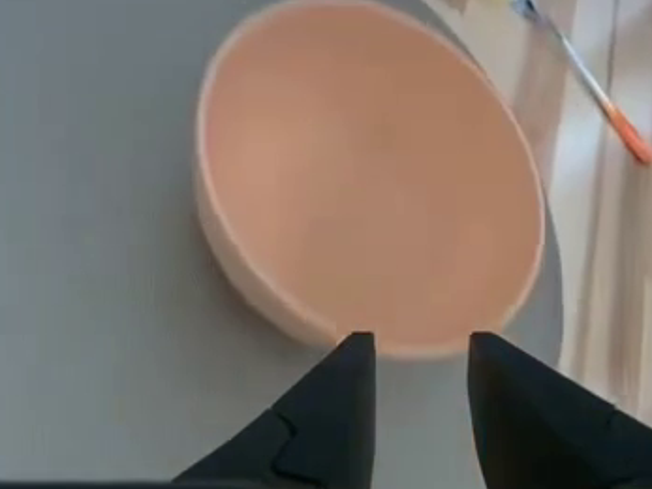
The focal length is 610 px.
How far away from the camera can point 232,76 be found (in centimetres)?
24.4

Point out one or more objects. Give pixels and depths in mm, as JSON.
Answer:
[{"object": "bowl", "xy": [367, 158], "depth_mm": 295}]

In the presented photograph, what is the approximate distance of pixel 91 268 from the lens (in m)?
0.247

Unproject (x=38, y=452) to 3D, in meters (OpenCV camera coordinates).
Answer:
(-0.100, 0.073, 0.218)

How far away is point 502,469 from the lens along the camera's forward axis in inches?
3.35

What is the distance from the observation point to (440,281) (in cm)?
27.6

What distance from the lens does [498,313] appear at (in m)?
0.237

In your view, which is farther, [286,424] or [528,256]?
[528,256]

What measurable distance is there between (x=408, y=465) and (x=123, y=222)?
0.534ft

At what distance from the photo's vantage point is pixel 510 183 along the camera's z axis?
0.266 m

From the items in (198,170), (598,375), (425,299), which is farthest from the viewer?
(598,375)

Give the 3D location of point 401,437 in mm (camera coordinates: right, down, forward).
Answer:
(35, 88, 273)

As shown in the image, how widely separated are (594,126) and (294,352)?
0.283m

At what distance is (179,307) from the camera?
0.255m

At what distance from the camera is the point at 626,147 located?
1.391ft

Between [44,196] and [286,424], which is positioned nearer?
[286,424]

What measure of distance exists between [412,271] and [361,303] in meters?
0.029

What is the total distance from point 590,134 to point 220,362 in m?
0.304
